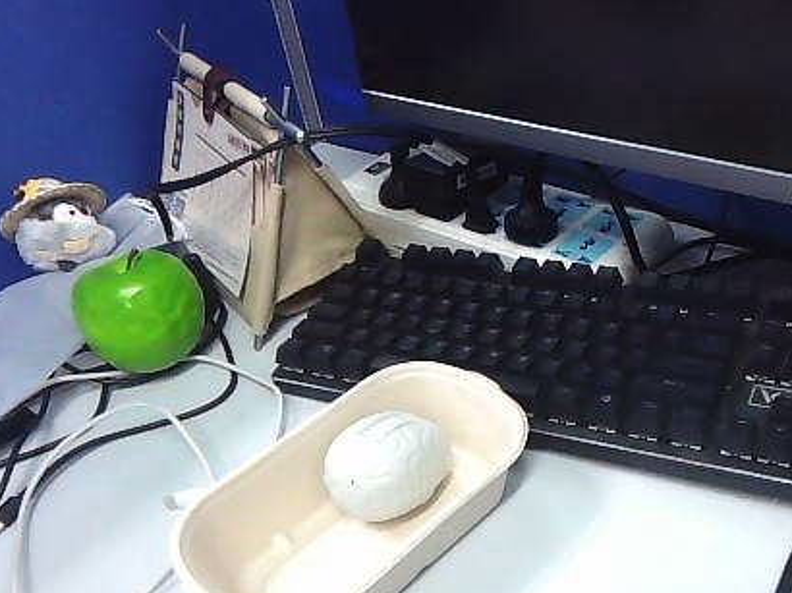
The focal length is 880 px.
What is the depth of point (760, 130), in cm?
43.2
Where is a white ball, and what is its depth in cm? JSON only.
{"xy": [385, 464], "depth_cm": 45.5}
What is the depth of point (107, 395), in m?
0.603
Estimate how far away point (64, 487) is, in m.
0.539
